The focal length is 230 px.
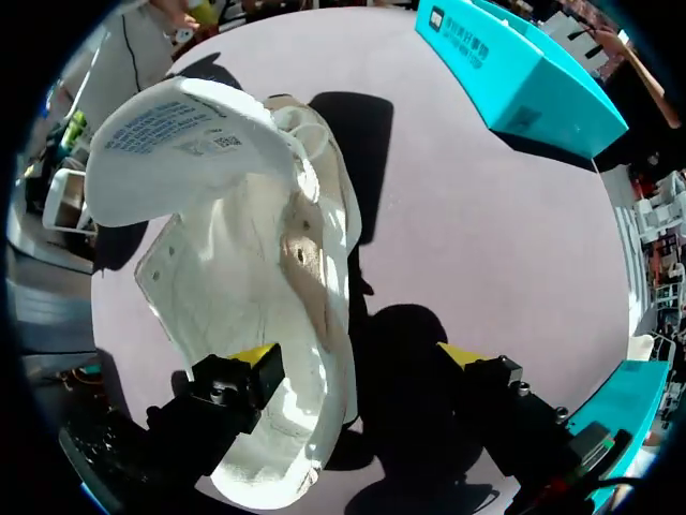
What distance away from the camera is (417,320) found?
17.7cm

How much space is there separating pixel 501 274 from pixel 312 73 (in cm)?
34.8

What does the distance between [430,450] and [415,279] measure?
0.553 ft

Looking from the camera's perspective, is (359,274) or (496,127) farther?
(496,127)

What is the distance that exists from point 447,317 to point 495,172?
17.2 cm

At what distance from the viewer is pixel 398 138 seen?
20.9 centimetres

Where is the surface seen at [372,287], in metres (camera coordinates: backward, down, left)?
(-0.181, 0.019, -0.011)

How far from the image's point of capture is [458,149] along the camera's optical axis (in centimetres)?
21.0

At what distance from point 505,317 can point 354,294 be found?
0.478ft

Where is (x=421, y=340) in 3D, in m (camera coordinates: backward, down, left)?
(-0.174, 0.063, -0.052)

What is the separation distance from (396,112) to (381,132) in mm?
42

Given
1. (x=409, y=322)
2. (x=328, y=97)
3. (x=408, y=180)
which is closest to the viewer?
(x=409, y=322)

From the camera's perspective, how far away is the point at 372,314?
17.7 cm

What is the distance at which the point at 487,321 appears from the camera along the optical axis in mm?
177

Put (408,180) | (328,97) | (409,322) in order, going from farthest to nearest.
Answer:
1. (328,97)
2. (408,180)
3. (409,322)

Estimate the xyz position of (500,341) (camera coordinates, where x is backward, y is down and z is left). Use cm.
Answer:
(-17.4, 7.3, -13.4)

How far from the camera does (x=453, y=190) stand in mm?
200

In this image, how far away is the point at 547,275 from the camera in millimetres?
187

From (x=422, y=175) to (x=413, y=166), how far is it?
0.013m

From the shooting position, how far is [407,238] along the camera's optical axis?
18.9 cm

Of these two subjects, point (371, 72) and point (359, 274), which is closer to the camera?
point (359, 274)

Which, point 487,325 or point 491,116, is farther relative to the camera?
point 491,116

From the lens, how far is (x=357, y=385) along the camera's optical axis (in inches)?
6.52
